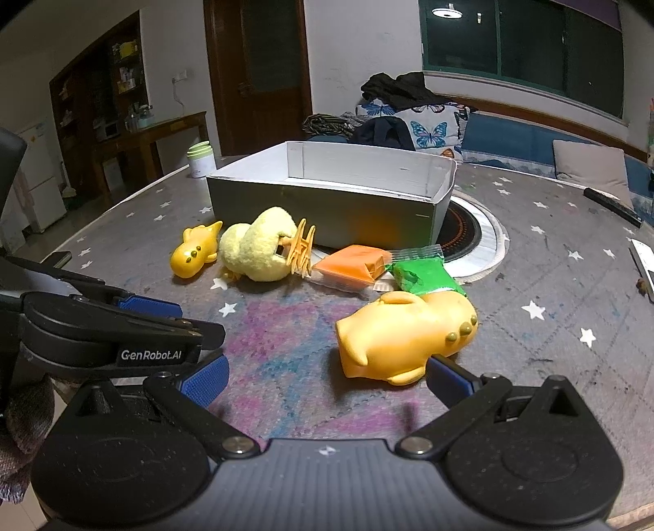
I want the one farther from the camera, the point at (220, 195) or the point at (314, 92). The point at (314, 92), I'd say.
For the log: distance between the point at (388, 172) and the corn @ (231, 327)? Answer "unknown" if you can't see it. unknown
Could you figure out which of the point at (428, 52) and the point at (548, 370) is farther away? Probably the point at (428, 52).
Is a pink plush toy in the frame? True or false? False.
